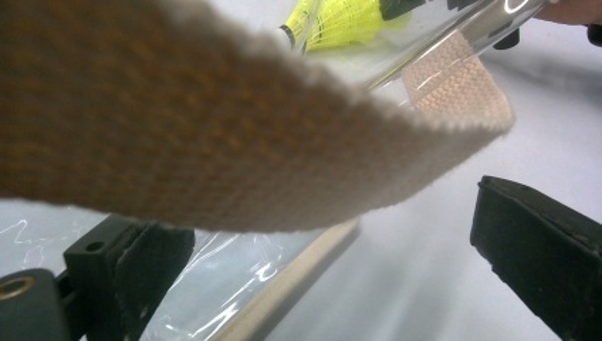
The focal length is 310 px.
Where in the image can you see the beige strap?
[213,121]

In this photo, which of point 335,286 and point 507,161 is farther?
point 507,161

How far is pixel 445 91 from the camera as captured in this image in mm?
107

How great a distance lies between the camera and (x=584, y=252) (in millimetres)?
64

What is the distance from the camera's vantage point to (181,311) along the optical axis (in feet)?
0.423

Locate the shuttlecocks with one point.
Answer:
(341, 17)

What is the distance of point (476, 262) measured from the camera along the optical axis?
0.165 meters

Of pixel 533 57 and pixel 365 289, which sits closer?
pixel 365 289

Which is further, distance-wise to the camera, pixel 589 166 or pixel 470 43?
pixel 589 166

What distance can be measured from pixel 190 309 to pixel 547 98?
13.90 inches

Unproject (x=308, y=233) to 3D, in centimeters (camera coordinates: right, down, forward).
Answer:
(0.4, 3.3, 16.1)

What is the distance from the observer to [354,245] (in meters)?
0.164

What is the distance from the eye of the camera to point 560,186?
8.40 inches

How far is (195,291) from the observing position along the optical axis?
0.444 ft

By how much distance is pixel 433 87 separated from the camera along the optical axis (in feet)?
0.364

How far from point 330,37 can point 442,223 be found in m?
0.205

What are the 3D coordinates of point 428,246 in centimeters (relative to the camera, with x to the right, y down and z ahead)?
(7.0, 4.2, 16.9)

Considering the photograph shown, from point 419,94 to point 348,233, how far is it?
0.261 feet

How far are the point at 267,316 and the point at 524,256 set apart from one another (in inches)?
3.75
